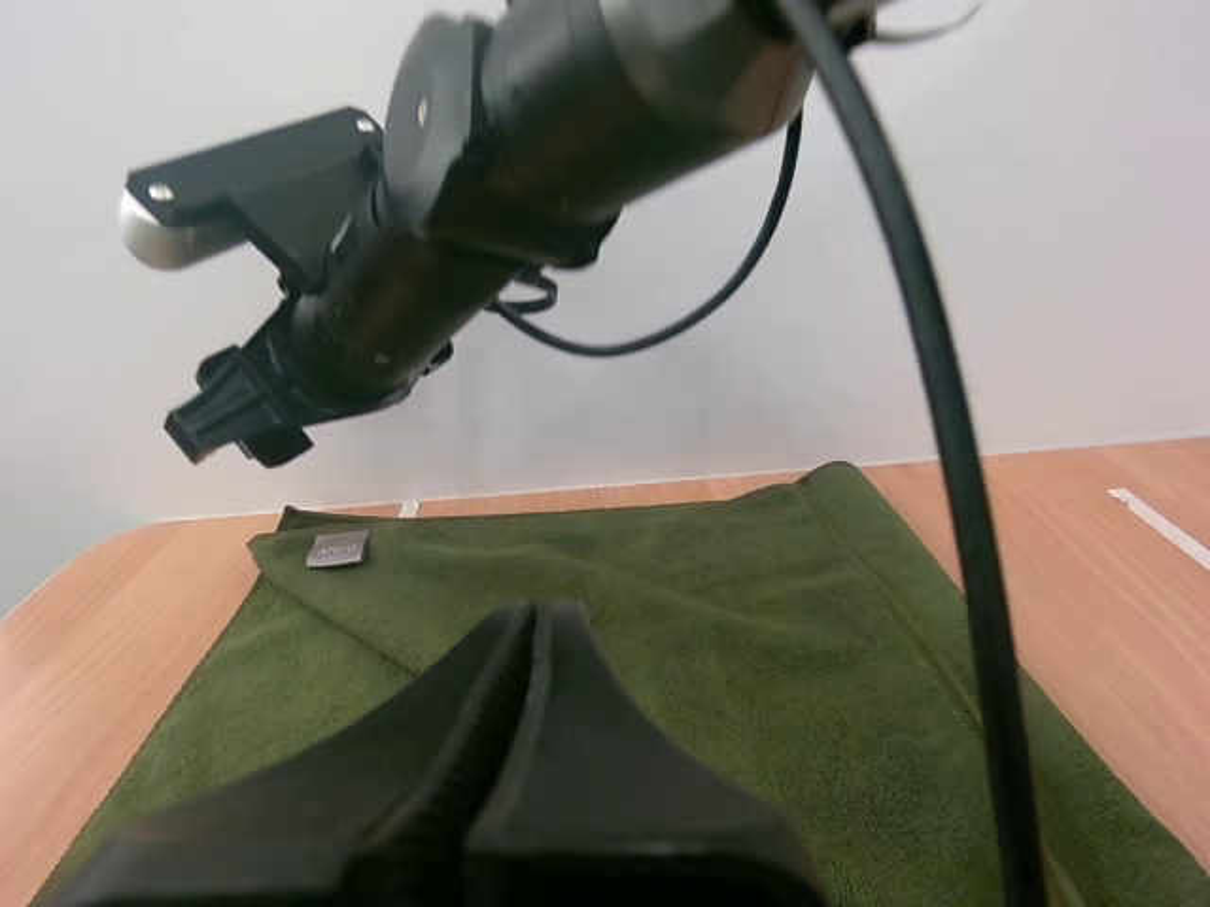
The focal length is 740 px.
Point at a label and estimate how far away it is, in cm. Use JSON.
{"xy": [337, 548], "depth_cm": 43.2}
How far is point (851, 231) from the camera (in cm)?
43.1
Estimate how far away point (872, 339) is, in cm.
46.1
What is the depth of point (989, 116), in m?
0.40
